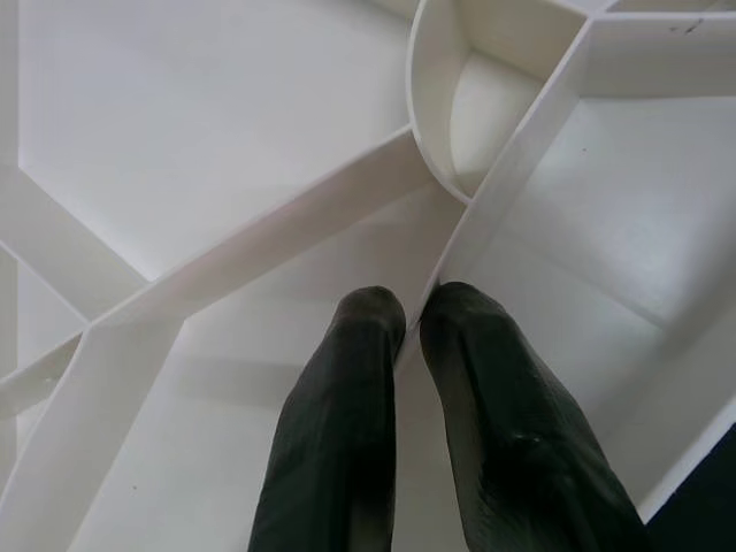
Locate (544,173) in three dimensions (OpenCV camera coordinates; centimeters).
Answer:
(4.2, -2.5, 11.4)

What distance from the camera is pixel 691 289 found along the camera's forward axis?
10.3cm

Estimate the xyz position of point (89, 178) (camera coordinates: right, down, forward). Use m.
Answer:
(-0.108, -0.037, 0.177)

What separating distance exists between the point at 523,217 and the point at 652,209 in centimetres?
2.8

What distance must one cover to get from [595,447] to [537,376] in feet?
0.038

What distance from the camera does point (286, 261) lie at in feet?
0.450

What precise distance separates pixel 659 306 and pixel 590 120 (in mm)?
47

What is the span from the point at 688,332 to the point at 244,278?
115 millimetres

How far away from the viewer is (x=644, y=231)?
107 mm

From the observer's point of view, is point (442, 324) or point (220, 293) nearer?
point (442, 324)

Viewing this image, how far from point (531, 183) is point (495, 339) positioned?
2.28 inches

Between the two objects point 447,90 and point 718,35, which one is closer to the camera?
point 718,35

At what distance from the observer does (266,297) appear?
5.56 inches

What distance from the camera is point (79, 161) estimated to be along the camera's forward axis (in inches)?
7.06

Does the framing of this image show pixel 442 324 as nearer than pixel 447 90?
Yes

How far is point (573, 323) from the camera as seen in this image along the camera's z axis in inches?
4.37

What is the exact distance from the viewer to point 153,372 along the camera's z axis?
0.507 feet

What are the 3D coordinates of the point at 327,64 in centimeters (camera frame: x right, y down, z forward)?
(-1.3, -6.1, 13.5)

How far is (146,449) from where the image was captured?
0.155 metres

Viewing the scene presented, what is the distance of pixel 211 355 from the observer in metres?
0.149
